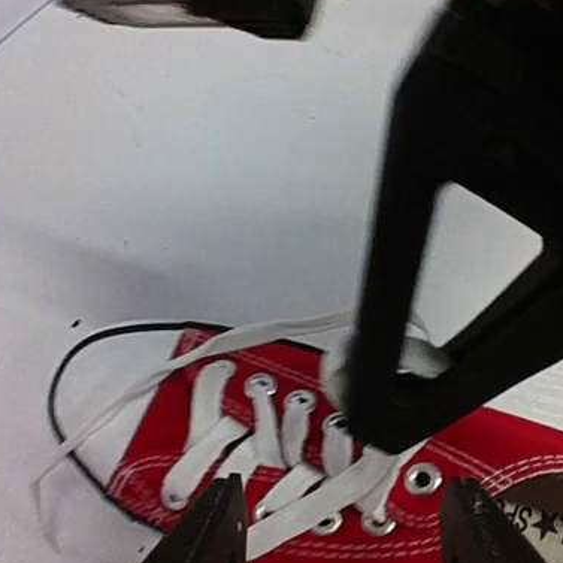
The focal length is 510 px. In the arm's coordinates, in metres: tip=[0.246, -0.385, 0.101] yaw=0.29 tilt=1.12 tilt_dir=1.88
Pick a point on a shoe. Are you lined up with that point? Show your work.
Shoe: at (344, 511)
Where the gripper would land if it went straight down: (358, 523)
Offset right in the picture ≈ -0.004 m
Offset up in the picture ≈ 0.003 m
Picture right, in the arm's axes = (cos(yaw), sin(yaw)) = (cos(0.29), sin(0.29)) = (0.958, 0.286)
Picture up, in the arm's axes = (-sin(yaw), cos(yaw)) = (-0.286, 0.958)
Move = offset right × picture right + offset up × picture up = -0.004 × (0.958, 0.286) + 0.003 × (-0.286, 0.958) = (-0.005, 0.002) m
Target = tip + move = (0.246, -0.385) + (-0.005, 0.002) = (0.241, -0.383) m
Length of the move = √((-0.005)² + 0.002²) = 0.005 m
Lined up (within 0.02 m)? 0.005 < 0.02, so yes
